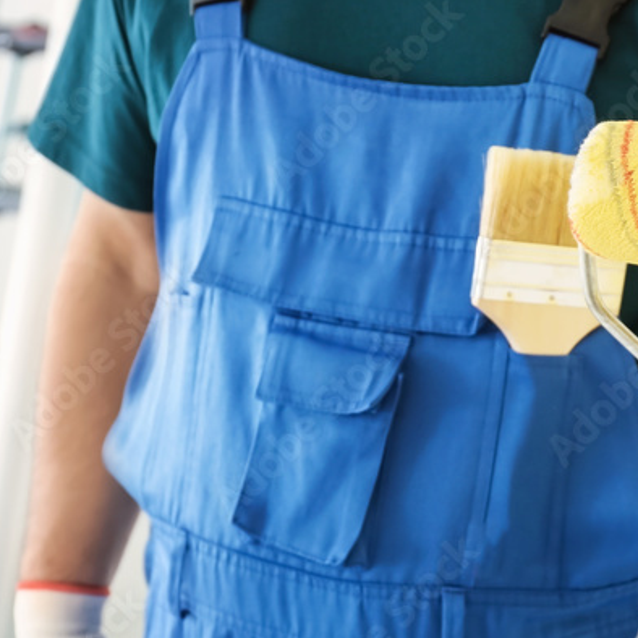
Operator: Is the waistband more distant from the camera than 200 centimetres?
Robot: No.
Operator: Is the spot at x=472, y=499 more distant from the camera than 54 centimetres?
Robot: Yes.
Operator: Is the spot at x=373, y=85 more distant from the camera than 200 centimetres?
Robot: No.
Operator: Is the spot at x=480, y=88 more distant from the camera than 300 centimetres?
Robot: No.
